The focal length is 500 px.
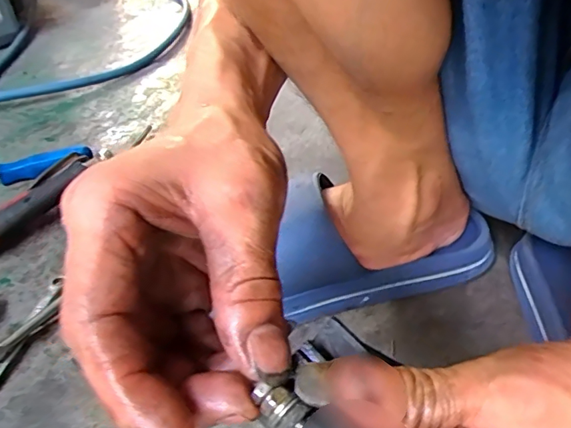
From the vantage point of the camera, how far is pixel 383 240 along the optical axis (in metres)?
0.372

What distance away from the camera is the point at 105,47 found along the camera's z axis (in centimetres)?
84.2

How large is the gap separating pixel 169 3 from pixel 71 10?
203 millimetres

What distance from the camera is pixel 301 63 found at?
0.263 metres

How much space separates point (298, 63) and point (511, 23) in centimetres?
10.4

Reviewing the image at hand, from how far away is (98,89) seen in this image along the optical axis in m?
0.724

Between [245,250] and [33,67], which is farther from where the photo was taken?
[33,67]

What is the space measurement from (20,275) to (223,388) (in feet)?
1.227

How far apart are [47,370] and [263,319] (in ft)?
0.964

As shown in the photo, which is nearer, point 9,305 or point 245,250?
point 245,250

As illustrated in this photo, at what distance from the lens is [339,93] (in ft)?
0.919

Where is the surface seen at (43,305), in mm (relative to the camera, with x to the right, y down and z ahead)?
(-202, 76, 419)

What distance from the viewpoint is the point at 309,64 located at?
0.262m

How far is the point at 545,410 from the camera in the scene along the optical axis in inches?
5.20

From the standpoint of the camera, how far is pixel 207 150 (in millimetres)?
182

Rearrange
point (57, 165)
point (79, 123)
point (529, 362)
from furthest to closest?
point (79, 123) → point (57, 165) → point (529, 362)

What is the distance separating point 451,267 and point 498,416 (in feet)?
0.950

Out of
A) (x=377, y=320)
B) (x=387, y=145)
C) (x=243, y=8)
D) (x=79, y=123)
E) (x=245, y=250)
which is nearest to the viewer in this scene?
(x=245, y=250)

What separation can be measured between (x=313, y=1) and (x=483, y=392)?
15.2 cm

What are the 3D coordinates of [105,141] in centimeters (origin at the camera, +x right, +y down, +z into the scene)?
(-22.3, -9.1, 61.8)

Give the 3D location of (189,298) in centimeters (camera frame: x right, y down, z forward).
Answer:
(-3.9, 3.5, 20.4)

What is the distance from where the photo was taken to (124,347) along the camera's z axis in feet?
0.476

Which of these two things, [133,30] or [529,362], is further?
[133,30]
